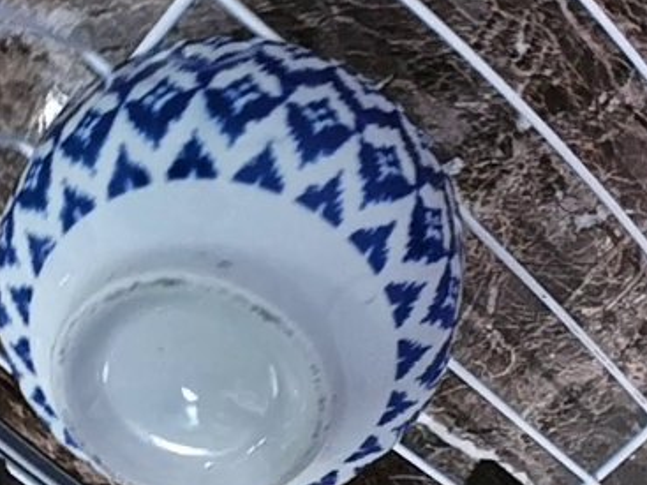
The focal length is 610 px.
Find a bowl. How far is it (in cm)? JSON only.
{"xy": [230, 254], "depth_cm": 9.4}
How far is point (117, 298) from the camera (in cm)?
9.4
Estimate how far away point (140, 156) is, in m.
0.102
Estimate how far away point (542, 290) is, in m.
0.167
